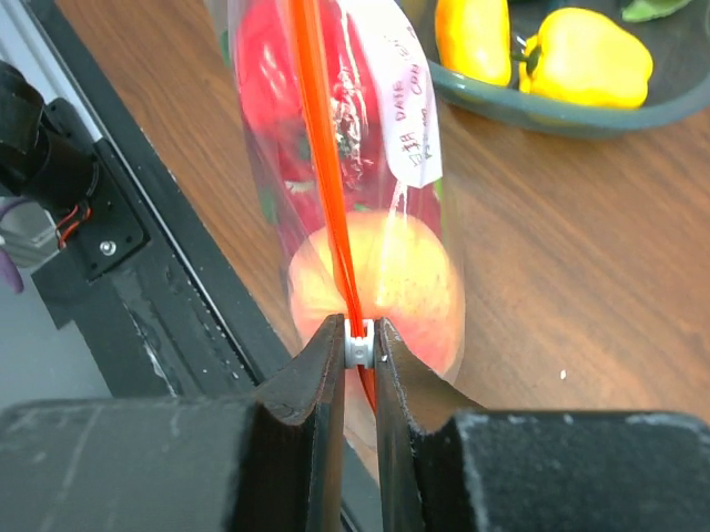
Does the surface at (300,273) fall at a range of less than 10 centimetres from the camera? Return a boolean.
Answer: false
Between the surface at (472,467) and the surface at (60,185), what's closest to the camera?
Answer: the surface at (472,467)
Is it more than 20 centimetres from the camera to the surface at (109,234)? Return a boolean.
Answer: true
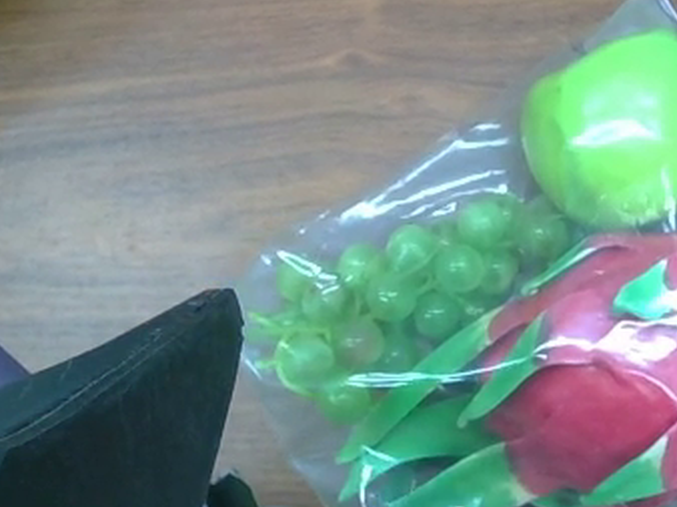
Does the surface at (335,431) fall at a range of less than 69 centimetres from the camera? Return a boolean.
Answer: true
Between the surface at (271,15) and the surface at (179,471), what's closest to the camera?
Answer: the surface at (179,471)
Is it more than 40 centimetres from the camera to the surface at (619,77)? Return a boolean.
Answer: false
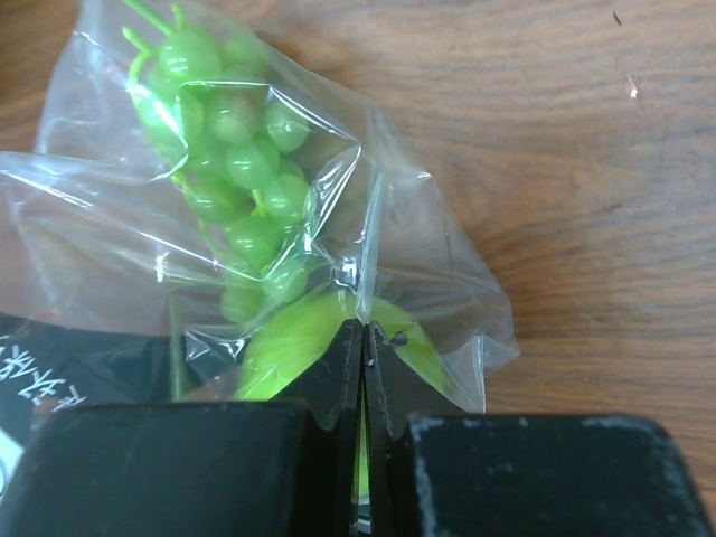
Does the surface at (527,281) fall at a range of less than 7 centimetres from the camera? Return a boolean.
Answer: false
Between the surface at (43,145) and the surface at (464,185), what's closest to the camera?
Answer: the surface at (464,185)
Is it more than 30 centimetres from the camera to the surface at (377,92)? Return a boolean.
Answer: false
